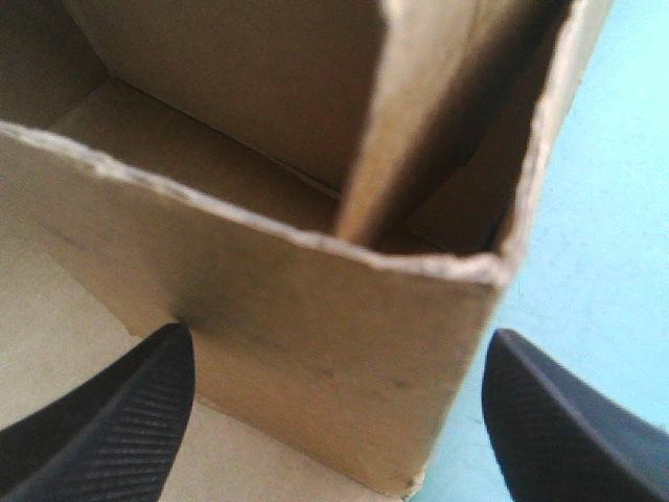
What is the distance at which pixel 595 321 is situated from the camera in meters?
0.239

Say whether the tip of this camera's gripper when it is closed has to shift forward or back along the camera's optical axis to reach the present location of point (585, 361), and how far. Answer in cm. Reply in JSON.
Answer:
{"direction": "forward", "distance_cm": 10.8}

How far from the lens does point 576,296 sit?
0.246 metres

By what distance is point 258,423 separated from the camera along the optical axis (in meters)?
0.203

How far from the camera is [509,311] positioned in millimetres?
244

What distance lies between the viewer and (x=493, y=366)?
11.4 centimetres

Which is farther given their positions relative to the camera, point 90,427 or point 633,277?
point 633,277

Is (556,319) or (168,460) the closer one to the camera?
(168,460)

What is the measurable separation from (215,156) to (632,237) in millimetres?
225

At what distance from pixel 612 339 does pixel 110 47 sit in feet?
0.976

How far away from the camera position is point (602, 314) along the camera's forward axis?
0.241 metres

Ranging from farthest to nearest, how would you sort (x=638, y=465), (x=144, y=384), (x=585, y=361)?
(x=585, y=361) > (x=144, y=384) > (x=638, y=465)

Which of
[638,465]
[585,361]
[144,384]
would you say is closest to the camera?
[638,465]

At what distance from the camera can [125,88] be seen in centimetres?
32.2

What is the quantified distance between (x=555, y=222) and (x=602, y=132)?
7.1 cm

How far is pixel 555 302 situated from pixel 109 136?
25.9 cm

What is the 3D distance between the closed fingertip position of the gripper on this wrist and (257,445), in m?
0.117

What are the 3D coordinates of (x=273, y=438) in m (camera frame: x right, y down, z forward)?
(-0.025, 0.089, 0.218)

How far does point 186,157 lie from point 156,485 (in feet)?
0.722

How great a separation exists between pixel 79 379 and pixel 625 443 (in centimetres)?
22.8

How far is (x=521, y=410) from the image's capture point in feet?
0.331

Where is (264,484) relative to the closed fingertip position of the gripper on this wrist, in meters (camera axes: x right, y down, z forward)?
(-0.029, 0.072, 0.087)

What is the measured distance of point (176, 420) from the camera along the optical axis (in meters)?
0.110

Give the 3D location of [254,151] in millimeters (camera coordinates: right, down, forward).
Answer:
(-45, -43, 296)

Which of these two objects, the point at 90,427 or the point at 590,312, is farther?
the point at 590,312

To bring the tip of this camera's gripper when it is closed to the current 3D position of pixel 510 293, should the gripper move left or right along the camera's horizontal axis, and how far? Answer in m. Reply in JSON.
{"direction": "right", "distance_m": 0.084}

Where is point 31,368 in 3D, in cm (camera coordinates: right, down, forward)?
(-13.9, 6.5, 24.0)
